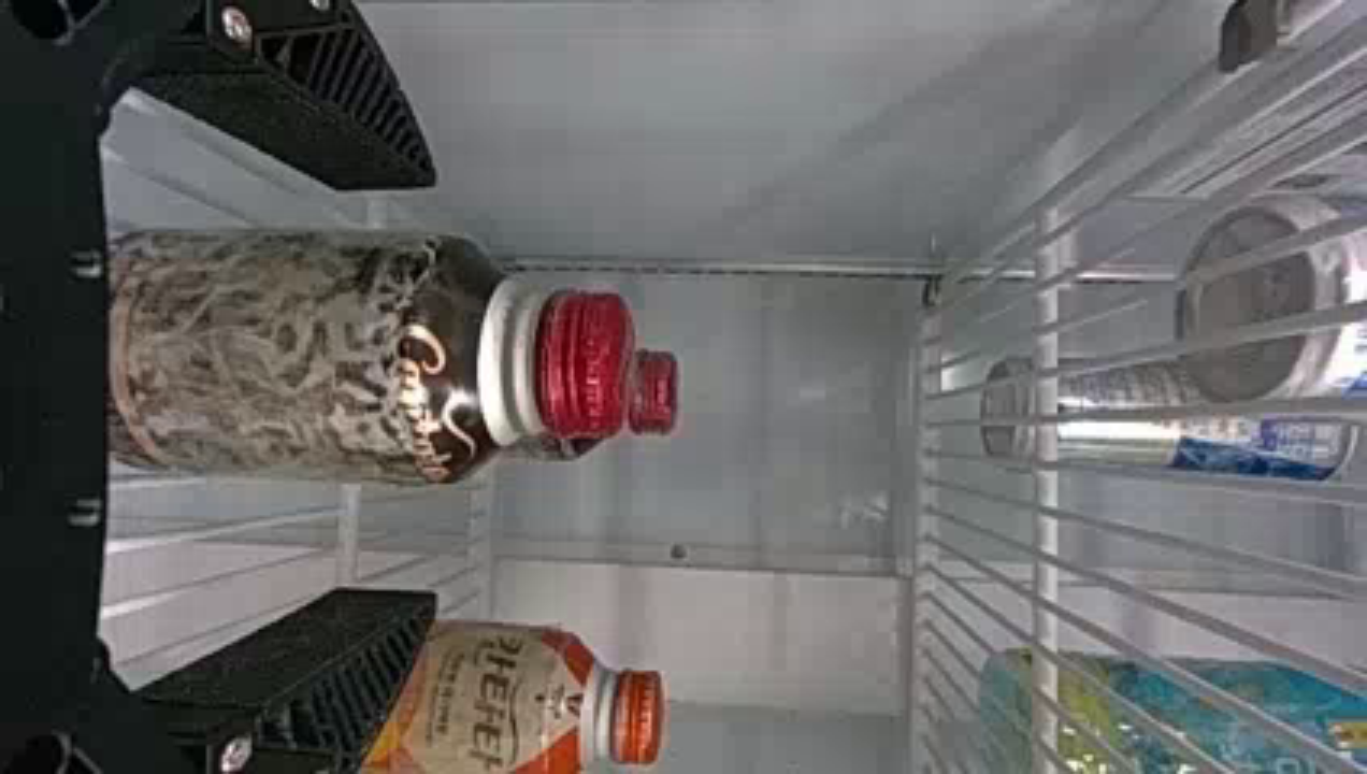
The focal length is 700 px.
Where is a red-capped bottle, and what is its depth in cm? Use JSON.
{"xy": [340, 356], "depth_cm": 15.2}
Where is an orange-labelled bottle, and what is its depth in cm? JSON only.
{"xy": [514, 707], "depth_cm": 28.2}
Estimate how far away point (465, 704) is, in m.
0.283
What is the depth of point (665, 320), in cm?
46.3
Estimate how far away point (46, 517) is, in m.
0.070
